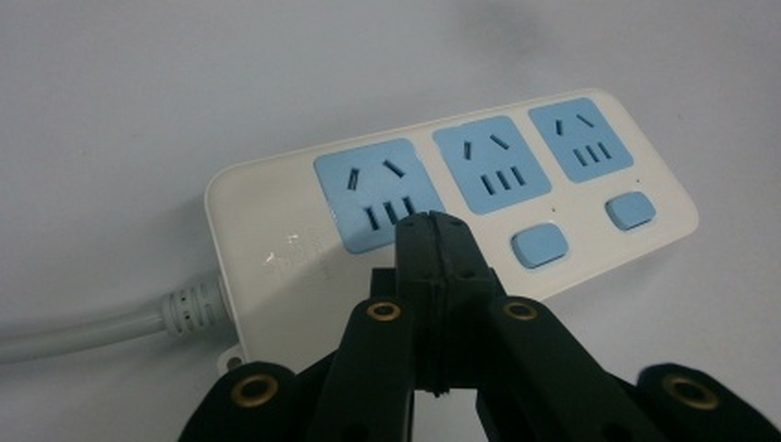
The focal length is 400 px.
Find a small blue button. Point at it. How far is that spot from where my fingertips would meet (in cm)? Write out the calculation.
Where the fingertips would meet: at (424, 247), depth ~ 11.4 cm
Small blue button: at (540, 245), depth ~ 12.8 cm
Ahead = object depth - fingertip depth = 12.8 - 11.4 = 1.4 cm
Right of the fingertips ~ 3.9 cm
Down from the fingertips ~ 0.0 cm
Straight-line distance = sqrt(ahead**2 + right**2 + down**2) = sqrt(1.4**2 + 3.9**2 + 0.0**2) = 4.1 cm
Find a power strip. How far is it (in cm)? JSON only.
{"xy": [544, 170], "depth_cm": 14.2}
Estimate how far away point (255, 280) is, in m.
0.106
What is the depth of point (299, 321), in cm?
10.5
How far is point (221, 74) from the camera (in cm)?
17.0
